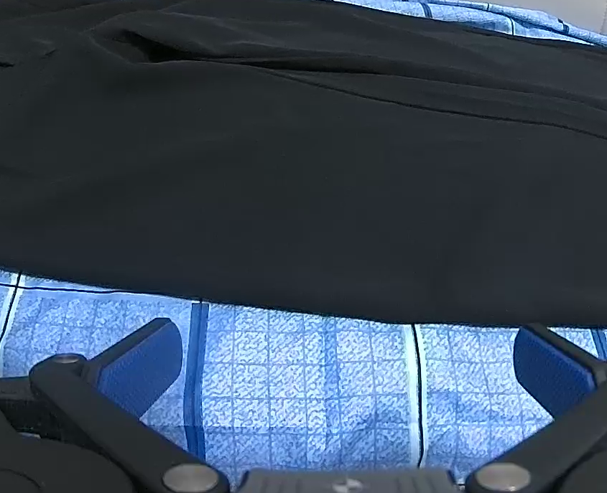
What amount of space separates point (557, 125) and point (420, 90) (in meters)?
0.107

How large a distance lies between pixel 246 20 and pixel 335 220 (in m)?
0.238

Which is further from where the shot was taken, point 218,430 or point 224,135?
point 224,135

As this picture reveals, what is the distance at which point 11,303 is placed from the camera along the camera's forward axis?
0.831ft

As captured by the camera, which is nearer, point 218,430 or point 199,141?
point 218,430

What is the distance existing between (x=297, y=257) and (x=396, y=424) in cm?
9.7

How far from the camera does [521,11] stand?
559 millimetres

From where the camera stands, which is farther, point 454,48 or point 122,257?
point 454,48

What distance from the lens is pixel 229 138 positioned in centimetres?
32.4

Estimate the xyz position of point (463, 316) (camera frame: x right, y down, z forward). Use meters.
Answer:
(0.075, 0.034, 0.247)

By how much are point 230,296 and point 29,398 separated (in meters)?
0.175

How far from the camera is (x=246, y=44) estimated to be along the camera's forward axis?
0.382 meters

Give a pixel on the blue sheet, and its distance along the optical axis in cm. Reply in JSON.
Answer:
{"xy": [313, 384], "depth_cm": 22.7}

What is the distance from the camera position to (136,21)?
0.407 meters

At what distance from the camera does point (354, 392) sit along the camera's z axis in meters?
0.224

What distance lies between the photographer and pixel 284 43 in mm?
392

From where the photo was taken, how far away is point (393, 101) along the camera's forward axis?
1.197 ft

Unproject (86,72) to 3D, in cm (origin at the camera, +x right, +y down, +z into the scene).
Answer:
(-16.0, -12.2, 35.5)
